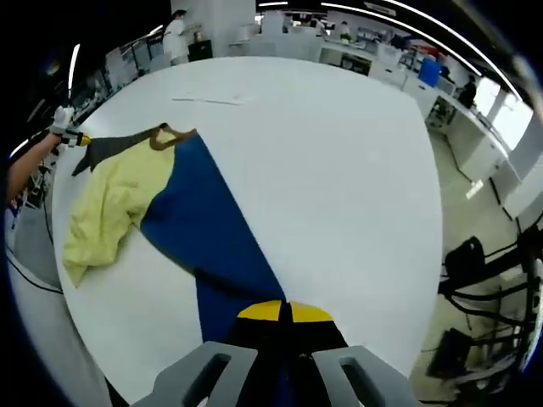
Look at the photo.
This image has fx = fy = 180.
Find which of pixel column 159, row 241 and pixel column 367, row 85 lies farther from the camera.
Of the pair pixel column 159, row 241 and pixel column 367, row 85, the one farther out is pixel column 367, row 85.
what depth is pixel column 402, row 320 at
Seen from the camera, pixel column 402, row 320 lies at a depth of 5.4in.
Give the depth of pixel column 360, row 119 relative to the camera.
Looking through the camera, pixel column 360, row 119 is about 12.5in away.
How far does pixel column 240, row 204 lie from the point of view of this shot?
The camera sees pixel column 240, row 204 at a depth of 8.2in.
